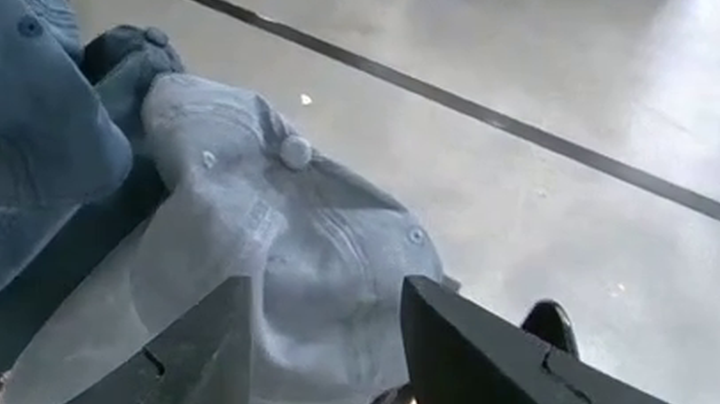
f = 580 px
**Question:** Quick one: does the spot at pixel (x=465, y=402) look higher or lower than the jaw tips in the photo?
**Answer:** lower

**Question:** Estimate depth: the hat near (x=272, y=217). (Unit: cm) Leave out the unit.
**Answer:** 24.1

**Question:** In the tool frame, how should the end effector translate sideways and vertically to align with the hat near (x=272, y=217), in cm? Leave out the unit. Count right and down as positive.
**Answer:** [-1.5, 3.6]

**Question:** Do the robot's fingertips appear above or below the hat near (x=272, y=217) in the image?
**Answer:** below

